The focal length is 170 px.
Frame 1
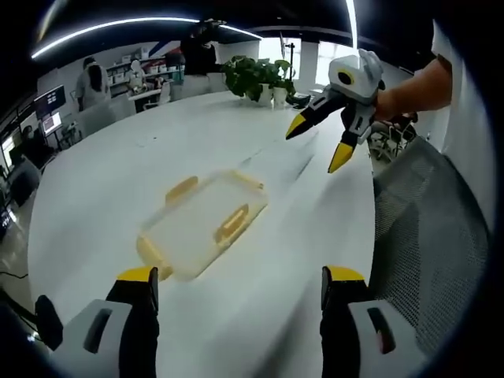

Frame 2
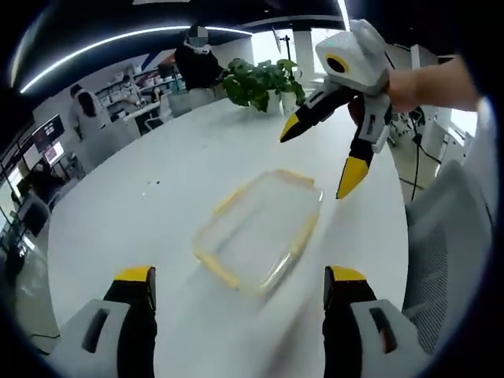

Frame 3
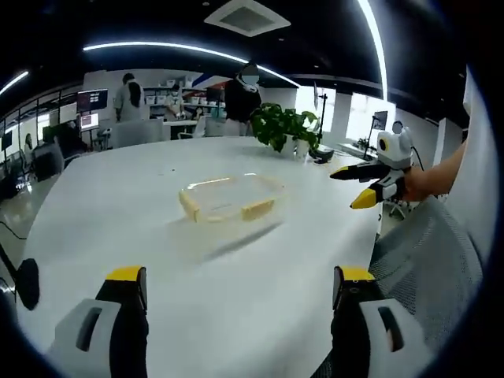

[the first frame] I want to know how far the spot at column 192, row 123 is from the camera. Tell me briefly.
Approximately 546 mm.

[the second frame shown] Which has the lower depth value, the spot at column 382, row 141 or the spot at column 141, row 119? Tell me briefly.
Closer: the spot at column 382, row 141

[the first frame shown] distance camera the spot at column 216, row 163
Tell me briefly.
That's 337 mm.

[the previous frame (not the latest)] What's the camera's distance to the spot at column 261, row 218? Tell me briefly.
Somewhere near 288 mm.

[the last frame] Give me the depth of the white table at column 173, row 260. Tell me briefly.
Approximately 214 mm.

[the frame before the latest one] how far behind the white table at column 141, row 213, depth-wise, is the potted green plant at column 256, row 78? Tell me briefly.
235 mm.

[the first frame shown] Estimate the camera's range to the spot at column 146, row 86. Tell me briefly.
About 3587 mm.

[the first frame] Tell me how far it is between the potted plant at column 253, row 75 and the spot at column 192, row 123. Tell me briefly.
Close to 383 mm.

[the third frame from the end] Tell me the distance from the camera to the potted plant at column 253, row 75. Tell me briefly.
645 mm from the camera.

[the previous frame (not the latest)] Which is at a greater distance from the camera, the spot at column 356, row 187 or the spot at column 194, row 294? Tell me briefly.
The more distant is the spot at column 356, row 187.

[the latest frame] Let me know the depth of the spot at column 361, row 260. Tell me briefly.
Estimated at 240 mm.

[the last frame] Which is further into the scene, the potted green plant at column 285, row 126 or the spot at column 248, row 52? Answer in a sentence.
The spot at column 248, row 52 is the more distant one.

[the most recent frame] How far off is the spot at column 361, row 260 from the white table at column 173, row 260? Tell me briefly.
324 mm

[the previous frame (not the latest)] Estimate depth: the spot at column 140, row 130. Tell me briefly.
About 2700 mm.

